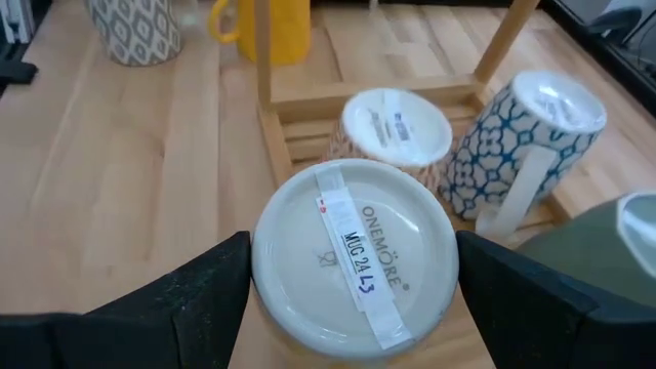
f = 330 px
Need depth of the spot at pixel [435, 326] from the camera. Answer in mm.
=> 91 mm
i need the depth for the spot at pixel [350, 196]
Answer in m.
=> 0.109 m
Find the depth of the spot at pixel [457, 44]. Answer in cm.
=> 46.2 cm
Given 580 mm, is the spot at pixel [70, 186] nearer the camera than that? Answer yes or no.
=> yes
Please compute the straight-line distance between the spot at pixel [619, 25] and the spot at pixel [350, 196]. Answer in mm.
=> 620 mm
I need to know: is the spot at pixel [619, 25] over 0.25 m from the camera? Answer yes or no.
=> yes
